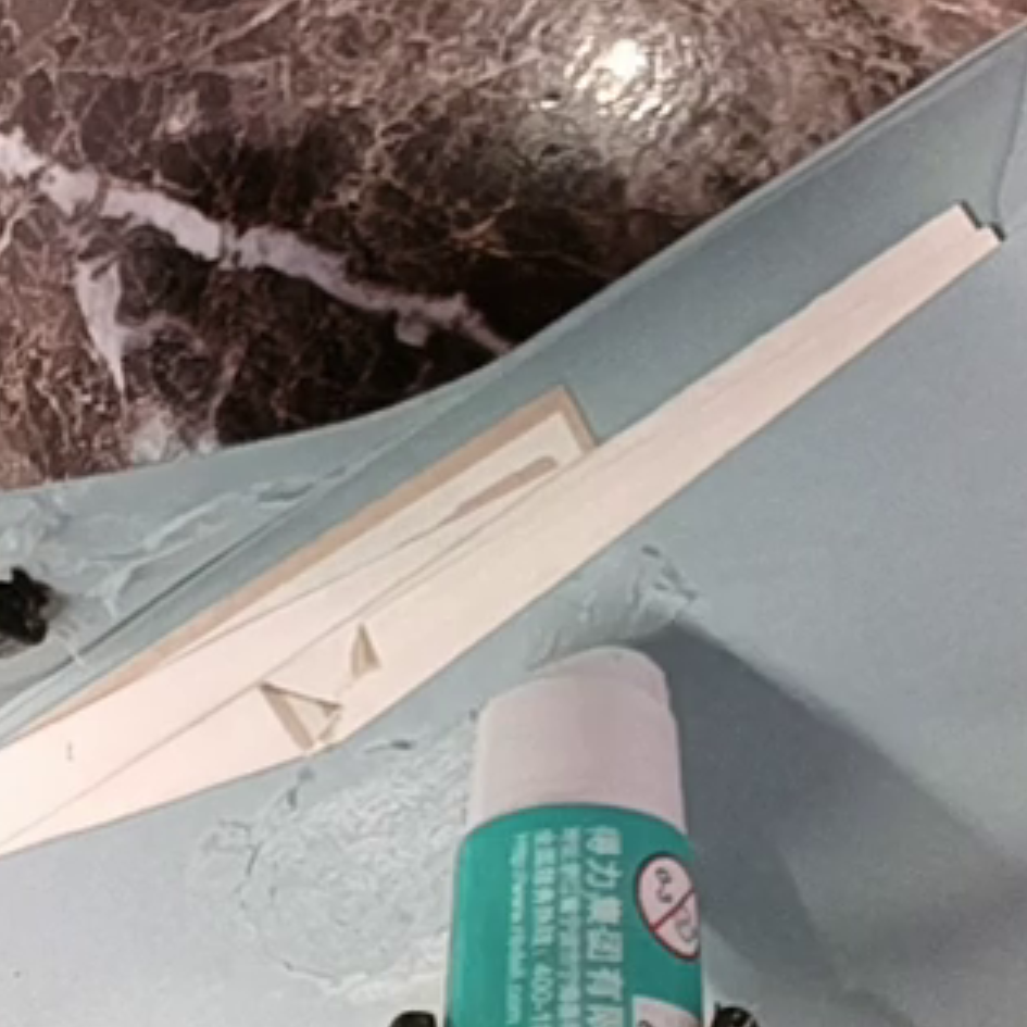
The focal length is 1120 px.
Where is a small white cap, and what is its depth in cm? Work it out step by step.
Position in the image: (578, 735)
Opposite edges: (478, 737), (677, 740)
Size in the image = √((677 - 478)² + (740 - 737)²) = 199 px
Actual size ≈ 2.0 cm
Distance from the camera = focal length · actual size / size in the image = 1120 · 2.0 / 199 = 11.3 cm
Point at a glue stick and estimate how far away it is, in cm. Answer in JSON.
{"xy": [578, 992], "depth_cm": 8.2}
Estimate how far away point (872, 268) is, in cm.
11.0
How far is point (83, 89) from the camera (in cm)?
14.8
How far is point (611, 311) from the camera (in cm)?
12.0
